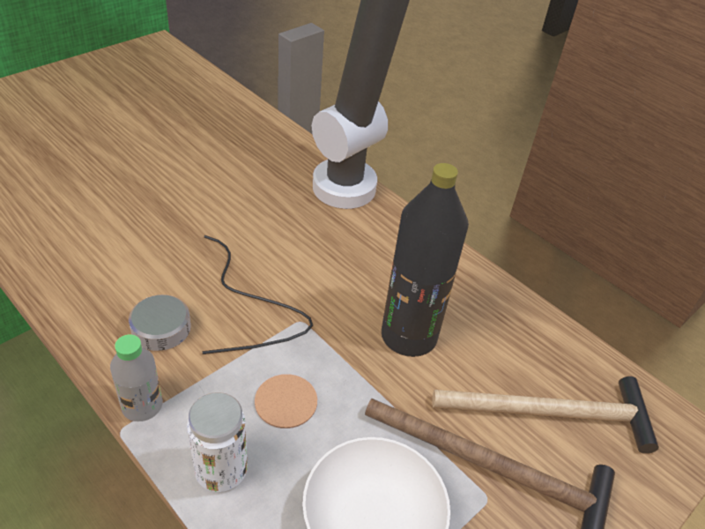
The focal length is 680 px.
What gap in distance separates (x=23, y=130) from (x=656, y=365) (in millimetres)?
1771

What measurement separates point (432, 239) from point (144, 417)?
1.446 feet

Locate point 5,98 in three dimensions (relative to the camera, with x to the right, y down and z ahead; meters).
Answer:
(-0.714, -0.342, 1.405)

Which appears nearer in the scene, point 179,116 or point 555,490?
point 555,490

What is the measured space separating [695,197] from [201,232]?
55.67 inches

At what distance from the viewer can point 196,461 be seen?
0.798 m

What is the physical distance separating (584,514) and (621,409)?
175 mm

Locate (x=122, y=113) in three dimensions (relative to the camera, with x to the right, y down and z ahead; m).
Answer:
(-0.473, -0.310, 1.402)

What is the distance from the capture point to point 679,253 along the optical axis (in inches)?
78.82

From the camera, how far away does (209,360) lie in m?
0.980

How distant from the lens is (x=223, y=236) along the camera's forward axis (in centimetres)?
116.5

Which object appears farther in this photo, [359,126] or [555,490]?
[359,126]

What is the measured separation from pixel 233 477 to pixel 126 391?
172 mm

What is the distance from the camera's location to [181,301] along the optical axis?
3.305 feet

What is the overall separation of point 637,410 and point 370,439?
38.5cm

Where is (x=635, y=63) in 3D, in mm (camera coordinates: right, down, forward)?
(766, -545, 1846)

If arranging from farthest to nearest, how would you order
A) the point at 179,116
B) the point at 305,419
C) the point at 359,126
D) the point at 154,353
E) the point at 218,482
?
the point at 179,116, the point at 359,126, the point at 154,353, the point at 305,419, the point at 218,482

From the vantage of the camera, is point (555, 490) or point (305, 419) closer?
point (555, 490)

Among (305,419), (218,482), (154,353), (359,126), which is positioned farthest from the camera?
(359,126)

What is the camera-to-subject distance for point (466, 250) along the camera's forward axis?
119.1cm

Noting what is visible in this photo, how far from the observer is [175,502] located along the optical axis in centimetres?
82.5

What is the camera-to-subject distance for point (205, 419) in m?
0.765

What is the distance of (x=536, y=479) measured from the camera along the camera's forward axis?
0.860 metres
